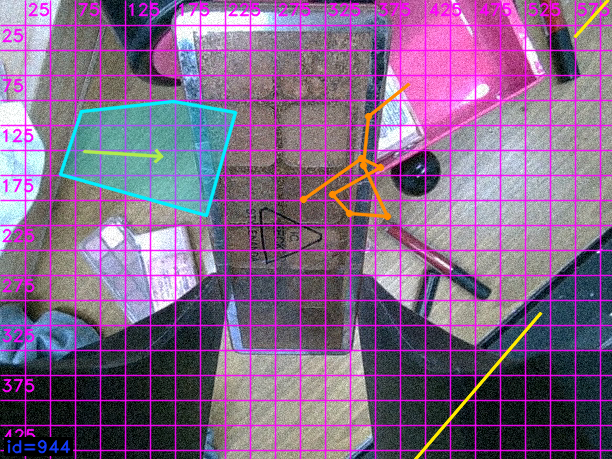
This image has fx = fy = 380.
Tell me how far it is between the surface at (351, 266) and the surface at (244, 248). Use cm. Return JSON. {"value_cm": 4}
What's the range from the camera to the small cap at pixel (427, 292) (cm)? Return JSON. {"value_cm": 31}
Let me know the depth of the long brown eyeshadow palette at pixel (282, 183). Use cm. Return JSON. {"value_cm": 11}
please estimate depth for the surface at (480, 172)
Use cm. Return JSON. {"value_cm": 31}
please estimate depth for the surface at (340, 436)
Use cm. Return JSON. {"value_cm": 35}
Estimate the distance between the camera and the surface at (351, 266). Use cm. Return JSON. {"value_cm": 13}
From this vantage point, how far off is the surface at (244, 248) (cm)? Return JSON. {"value_cm": 12}
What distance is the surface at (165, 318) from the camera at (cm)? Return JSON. {"value_cm": 10}
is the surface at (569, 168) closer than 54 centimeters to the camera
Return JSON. {"value": true}
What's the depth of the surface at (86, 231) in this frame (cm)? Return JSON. {"value_cm": 36}
